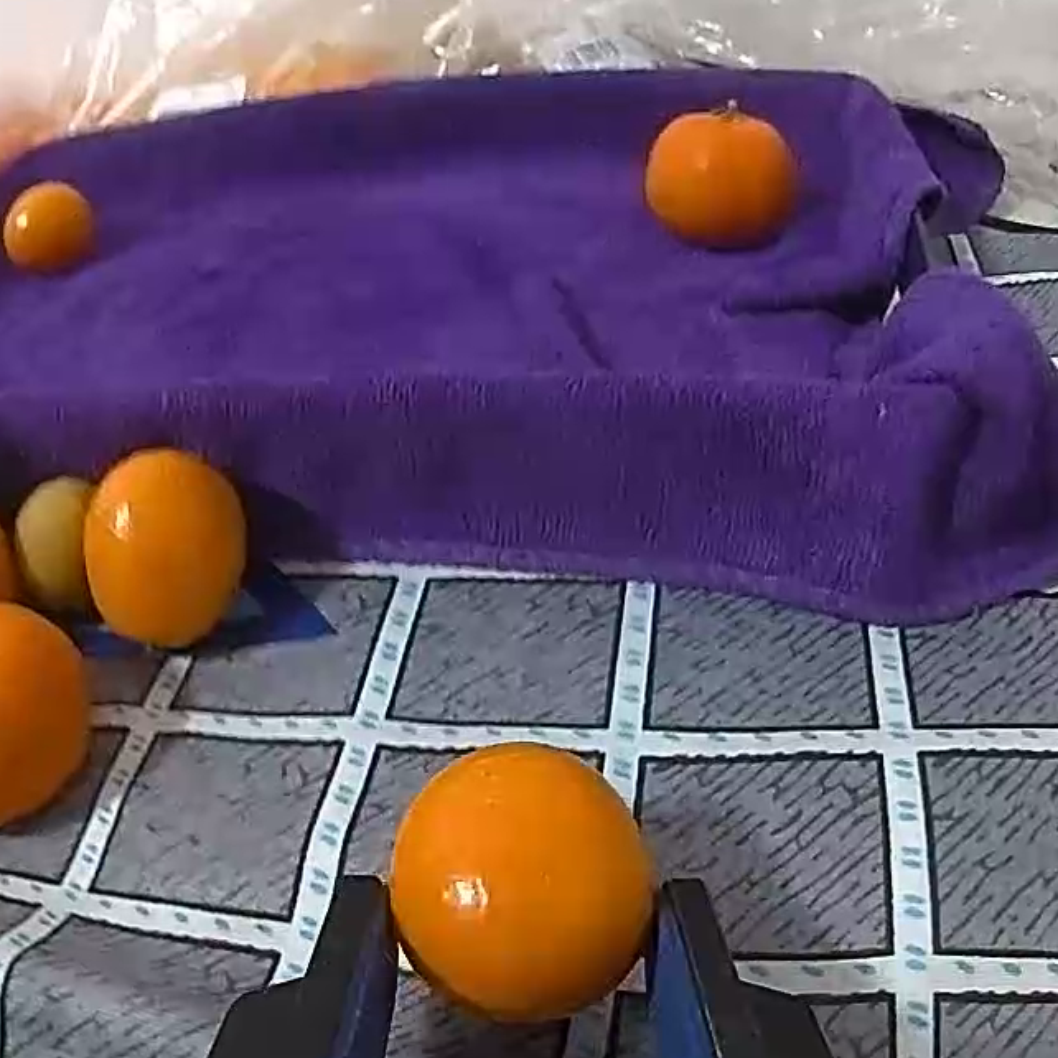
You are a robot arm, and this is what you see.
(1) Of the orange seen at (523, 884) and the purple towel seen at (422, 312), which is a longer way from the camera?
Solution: The purple towel.
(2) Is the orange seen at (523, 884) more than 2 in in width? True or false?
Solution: False.
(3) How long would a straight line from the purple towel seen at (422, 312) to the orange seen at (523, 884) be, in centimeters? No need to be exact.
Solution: 19 cm.
